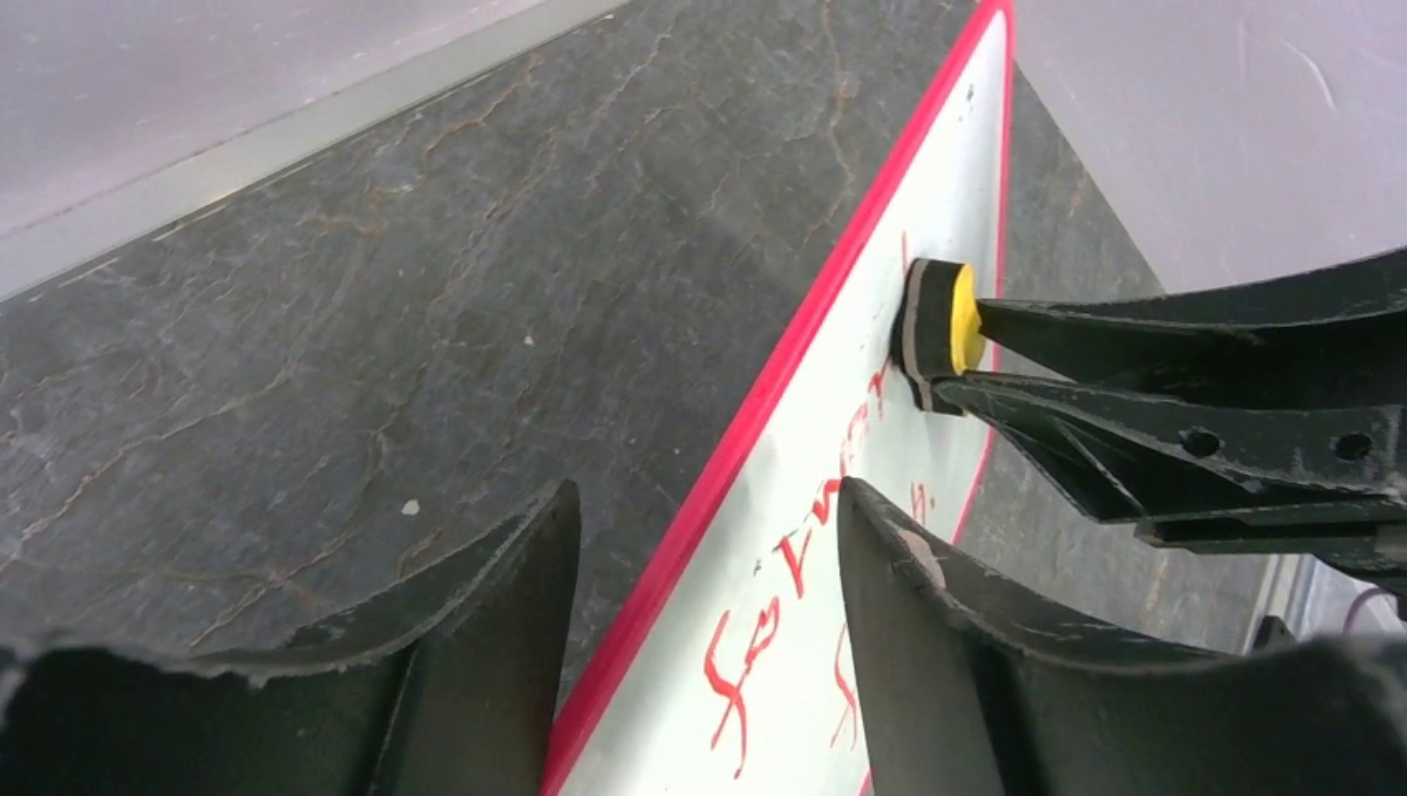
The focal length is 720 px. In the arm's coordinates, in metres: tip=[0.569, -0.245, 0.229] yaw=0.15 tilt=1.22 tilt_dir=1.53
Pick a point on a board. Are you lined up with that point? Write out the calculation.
Board: pixel (710, 708)
Where the gripper would land if it went straight down: (703, 490)
Offset right in the image ≈ 0.017 m
Offset up in the image ≈ -0.046 m
Image right, in the arm's axes = (cos(yaw), sin(yaw)) = (cos(0.15), sin(0.15)) = (0.989, 0.149)
Image up, in the arm's axes = (-sin(yaw), cos(yaw)) = (-0.149, 0.989)
Move = offset right × image right + offset up × image up = 0.017 × (0.989, 0.149) + (-0.046) × (-0.149, 0.989) = (0.024, -0.043) m
New position = tip + move = (0.569, -0.245) + (0.024, -0.043) = (0.593, -0.288) m
Distance to move = √(0.024² + (-0.043)²) = 0.049 m
Lined up (within 0.02 m)? 0.049 ≥ 0.02, so no
